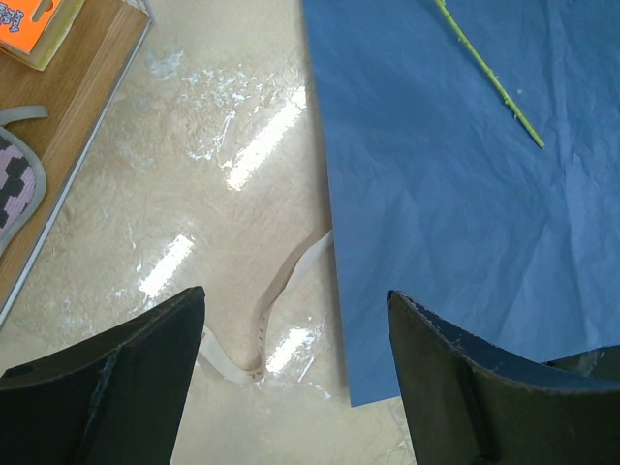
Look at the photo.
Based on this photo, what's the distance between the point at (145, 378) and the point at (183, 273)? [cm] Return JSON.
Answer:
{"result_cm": 23.7}
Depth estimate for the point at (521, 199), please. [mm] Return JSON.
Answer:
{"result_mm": 386}
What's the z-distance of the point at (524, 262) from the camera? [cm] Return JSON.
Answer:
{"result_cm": 38.5}
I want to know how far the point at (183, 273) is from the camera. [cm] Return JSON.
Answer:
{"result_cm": 32.2}
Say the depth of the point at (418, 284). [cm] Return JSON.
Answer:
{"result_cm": 34.9}
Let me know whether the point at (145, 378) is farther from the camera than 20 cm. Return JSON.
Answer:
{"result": false}
